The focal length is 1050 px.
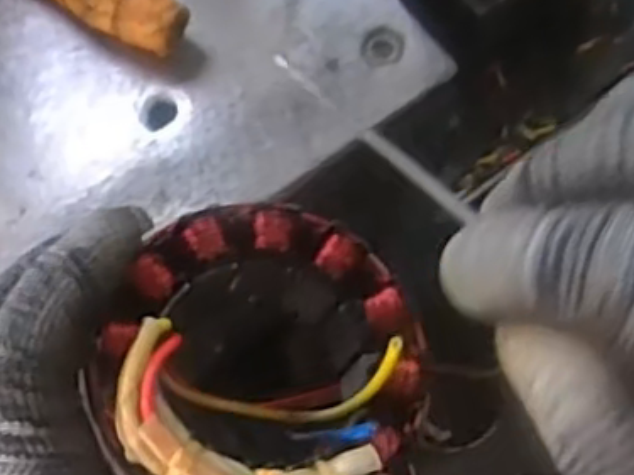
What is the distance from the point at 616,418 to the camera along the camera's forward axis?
0.196 meters

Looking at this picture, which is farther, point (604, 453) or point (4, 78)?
point (4, 78)

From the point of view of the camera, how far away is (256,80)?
46.3 centimetres

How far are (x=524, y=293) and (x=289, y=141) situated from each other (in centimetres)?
26.8

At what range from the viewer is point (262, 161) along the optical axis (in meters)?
0.449

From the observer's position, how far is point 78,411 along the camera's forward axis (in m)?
0.238

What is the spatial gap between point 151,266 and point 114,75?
229 mm

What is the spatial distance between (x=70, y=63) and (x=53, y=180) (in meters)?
0.058

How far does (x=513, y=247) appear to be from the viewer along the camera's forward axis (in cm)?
19.9

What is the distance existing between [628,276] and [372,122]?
0.919 ft

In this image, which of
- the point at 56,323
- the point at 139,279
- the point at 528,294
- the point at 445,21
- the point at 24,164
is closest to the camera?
the point at 528,294

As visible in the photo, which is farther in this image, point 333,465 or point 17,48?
point 17,48

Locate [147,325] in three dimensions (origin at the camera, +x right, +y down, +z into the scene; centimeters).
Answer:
(-4.0, 2.1, 24.4)

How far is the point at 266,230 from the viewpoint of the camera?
27.4 centimetres

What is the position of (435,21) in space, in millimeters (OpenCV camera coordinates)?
(69, -126, 611)

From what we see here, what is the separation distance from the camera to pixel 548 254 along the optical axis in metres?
0.191

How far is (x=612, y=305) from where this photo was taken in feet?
0.595

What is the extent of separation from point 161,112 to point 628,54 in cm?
34.2

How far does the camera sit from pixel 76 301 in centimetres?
23.8

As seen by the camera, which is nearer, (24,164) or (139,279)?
(139,279)

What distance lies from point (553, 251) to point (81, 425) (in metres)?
0.115

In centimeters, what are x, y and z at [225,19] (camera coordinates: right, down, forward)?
(-4.2, -9.9, 47.6)

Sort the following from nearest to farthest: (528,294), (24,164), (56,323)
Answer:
(528,294), (56,323), (24,164)
